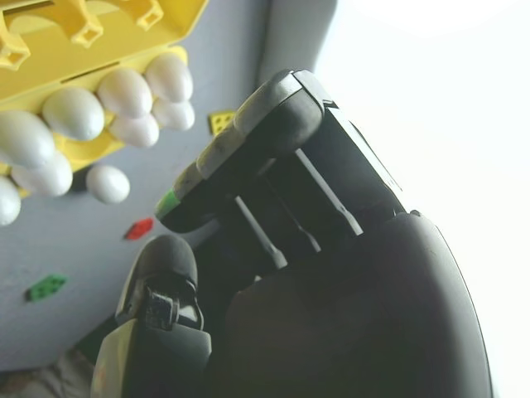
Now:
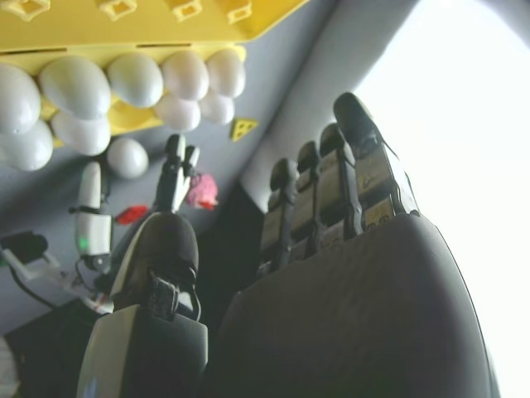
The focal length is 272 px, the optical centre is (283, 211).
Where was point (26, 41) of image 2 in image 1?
out of view
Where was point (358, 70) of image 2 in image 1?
[319, 32]
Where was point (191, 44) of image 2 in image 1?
[120, 61]
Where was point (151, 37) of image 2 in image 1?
[72, 69]
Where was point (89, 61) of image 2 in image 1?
[19, 112]
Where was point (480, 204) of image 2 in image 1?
[483, 149]
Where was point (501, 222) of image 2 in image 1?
[509, 165]
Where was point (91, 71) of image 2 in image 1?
[24, 121]
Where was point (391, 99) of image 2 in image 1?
[360, 56]
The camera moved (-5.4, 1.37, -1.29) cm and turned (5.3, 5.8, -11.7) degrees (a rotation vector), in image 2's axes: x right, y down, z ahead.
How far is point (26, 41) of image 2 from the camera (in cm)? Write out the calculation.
Same point in image 1: out of view, so can't triangulate
Estimated depth ≈ 16.1 cm
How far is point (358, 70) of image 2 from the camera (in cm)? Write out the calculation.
Same point in image 1: (319, 32)
Lens distortion: small
With the camera's turn undone = (319, 32) rotated by (-5.3, -5.8, 11.7) degrees = (321, 75)
Shift in x = 321 - 358 = -37 px
Pixels from centre = 321 - 283 = 38 px
Depth = (focal length · move right - pixels from centre · move ahead) / shift = (272 · (-5.4) - 38 · (-1.29)) / (-37) = (-1468.8 - (-49.02)) / (-37) = -1419.78 / (-37) = 38.4 cm
